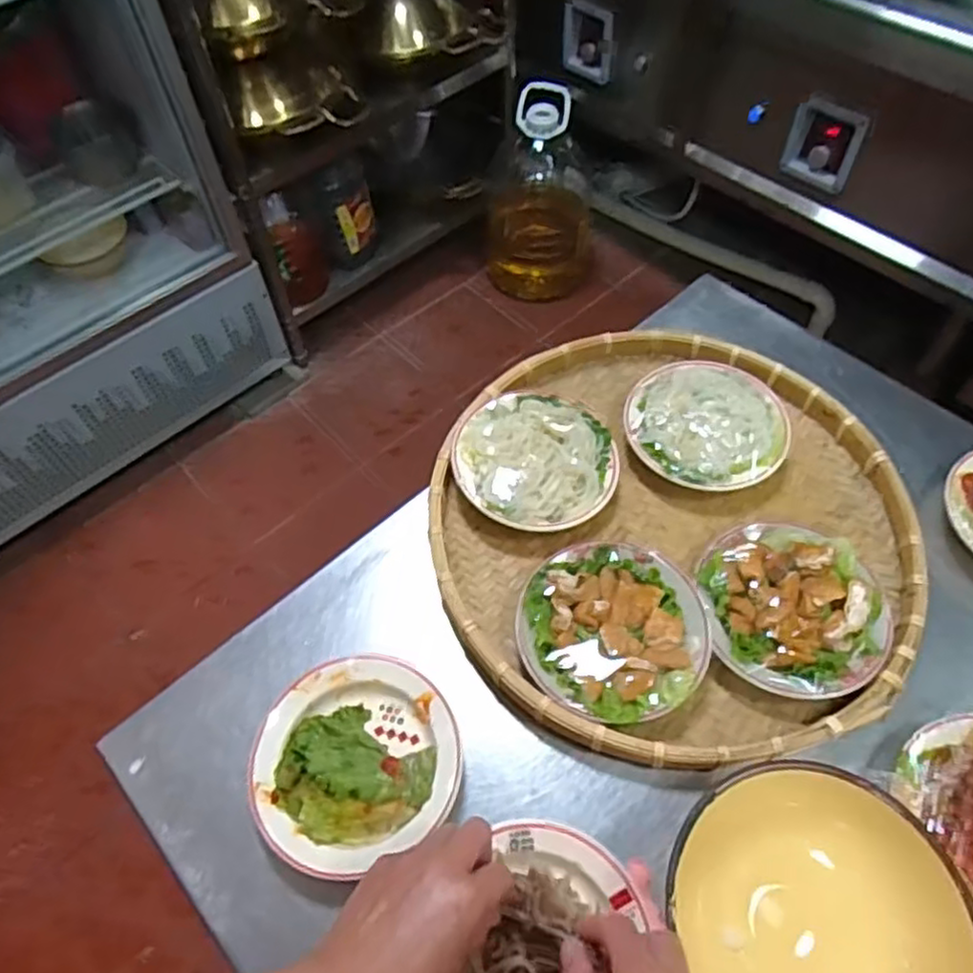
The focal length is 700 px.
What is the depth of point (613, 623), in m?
0.57
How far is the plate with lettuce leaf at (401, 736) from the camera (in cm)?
54.0
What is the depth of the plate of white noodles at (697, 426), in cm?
69.1
